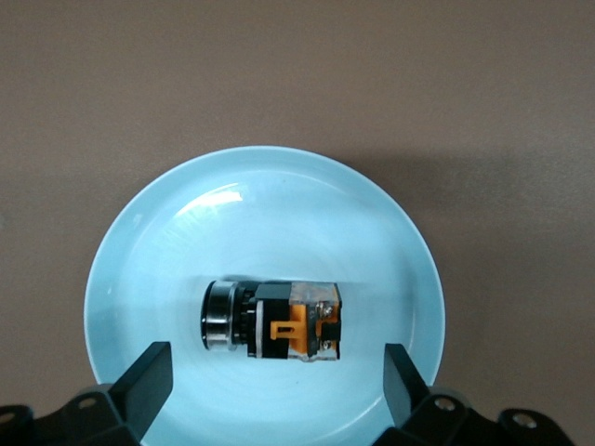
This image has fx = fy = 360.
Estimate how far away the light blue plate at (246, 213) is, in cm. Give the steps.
Actual size ≈ 17.9 cm
Edge pixels: (86, 296), (442, 296)
Size in pixels = 442 - 86 = 356 px
Depth = focal length · actual size / size in pixels = 360 · 17.9 / 356 = 18.1 cm
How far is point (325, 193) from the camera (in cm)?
18.0
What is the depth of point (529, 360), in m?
0.204
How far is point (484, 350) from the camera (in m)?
0.203
